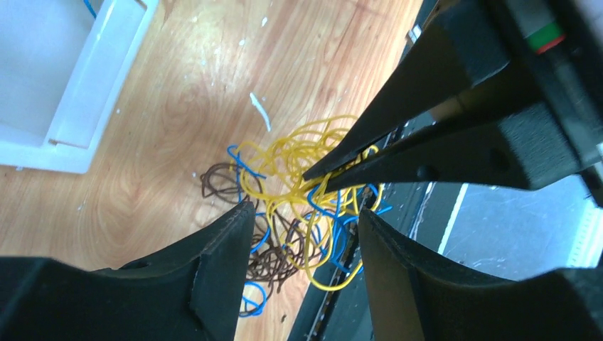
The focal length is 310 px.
Along the camera's viewing axis, the surface at (563, 71) is 0.08 m out.
Along the camera's viewing axis, the surface at (321, 96) is 0.28 m out.
Along the camera's viewing axis, the surface at (87, 136) is 0.17 m out.
Along the camera's viewing axis, the surface at (446, 117) is 0.11 m out.
Along the camera's viewing axis, the surface at (131, 271) is 0.06 m out.
